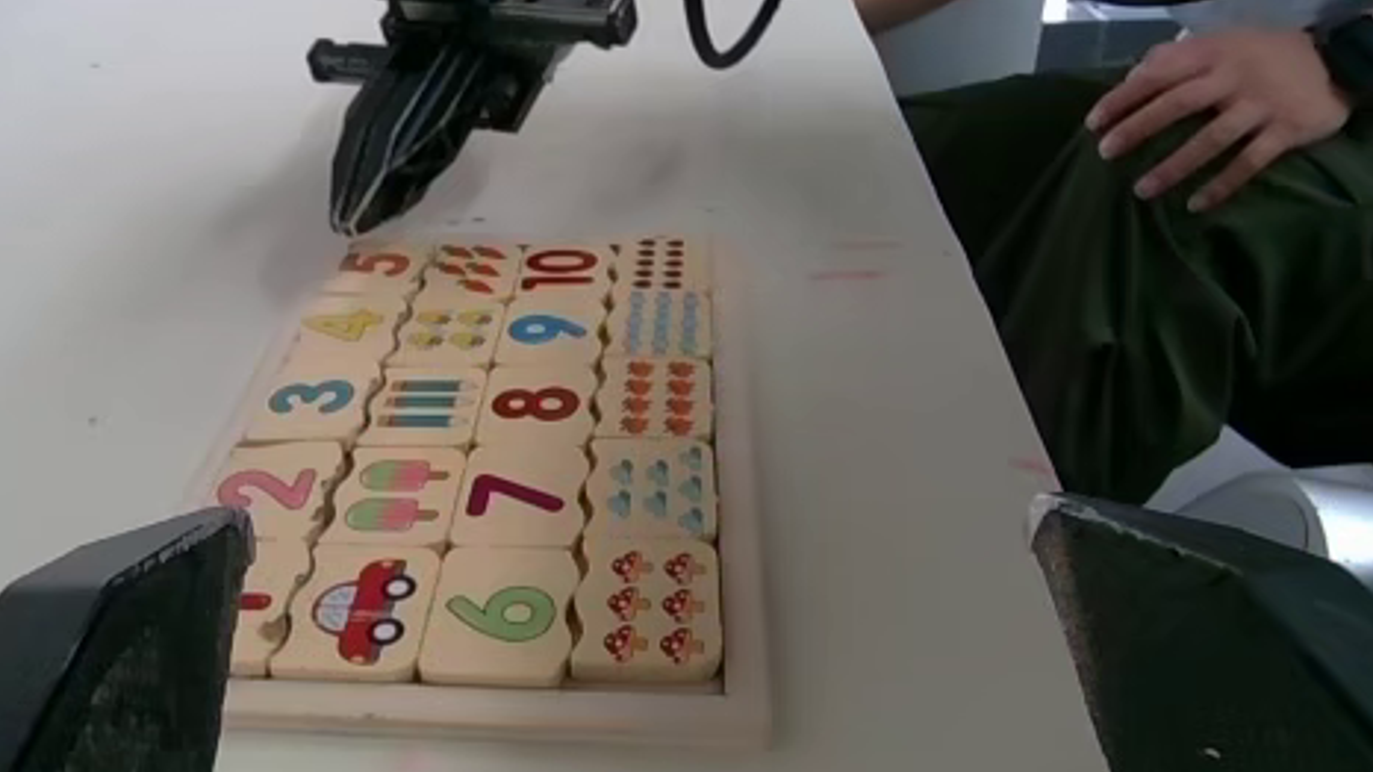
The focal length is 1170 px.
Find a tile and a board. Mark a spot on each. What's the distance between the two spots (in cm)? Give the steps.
Tile: pixel (499, 614), depth ≈ 22.7 cm
Board: pixel (493, 434), depth ≈ 27.7 cm
Difference in the image plane ≈ 3.4 cm
Depth difference = 27.7 − 22.7 = 5.0 cm
Distance = √(difference in the image plane² + depth difference²) = √(3.4² + 5.0²) = 6.0 cm
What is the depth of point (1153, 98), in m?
0.749
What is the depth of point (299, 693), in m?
0.215
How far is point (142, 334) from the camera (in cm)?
33.4
